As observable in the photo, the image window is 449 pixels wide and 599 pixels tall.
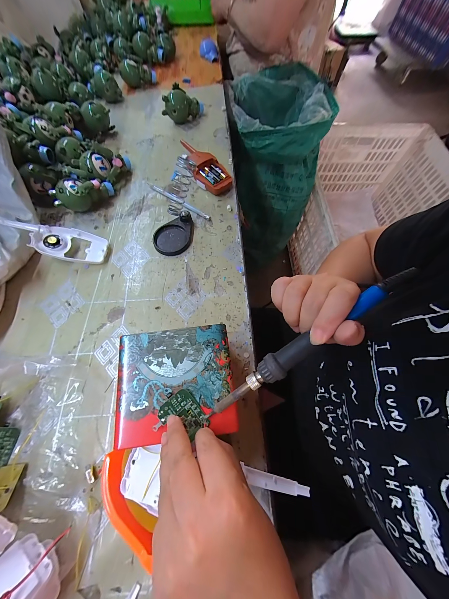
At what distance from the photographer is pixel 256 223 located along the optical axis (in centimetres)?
83.8

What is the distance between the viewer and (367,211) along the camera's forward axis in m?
1.294

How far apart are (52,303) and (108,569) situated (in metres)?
0.342

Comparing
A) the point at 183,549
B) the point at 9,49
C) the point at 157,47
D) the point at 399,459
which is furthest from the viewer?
the point at 157,47

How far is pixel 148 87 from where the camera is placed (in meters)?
0.641

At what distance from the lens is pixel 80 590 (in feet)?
0.715

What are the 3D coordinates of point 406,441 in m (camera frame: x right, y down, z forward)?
(0.152, 0.119, 0.178)

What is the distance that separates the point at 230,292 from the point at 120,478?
0.264 metres

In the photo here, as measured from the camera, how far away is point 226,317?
0.341m

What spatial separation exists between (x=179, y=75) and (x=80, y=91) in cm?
33.2

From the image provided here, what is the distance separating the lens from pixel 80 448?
268 mm

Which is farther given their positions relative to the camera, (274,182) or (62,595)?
(274,182)

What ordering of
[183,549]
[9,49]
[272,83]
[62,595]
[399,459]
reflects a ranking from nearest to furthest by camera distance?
[183,549] → [399,459] → [62,595] → [9,49] → [272,83]

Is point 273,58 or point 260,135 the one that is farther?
point 273,58

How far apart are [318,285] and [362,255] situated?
6.61 inches

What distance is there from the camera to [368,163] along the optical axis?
1144 mm

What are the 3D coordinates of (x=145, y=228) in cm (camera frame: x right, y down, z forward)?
(-15.4, -13.9, 41.4)

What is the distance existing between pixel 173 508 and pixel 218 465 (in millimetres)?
33

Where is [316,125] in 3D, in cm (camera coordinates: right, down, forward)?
(26.6, -50.5, 61.6)

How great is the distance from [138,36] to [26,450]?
107.1 cm

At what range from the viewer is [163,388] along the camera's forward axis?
213 mm

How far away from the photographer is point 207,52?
2.351ft
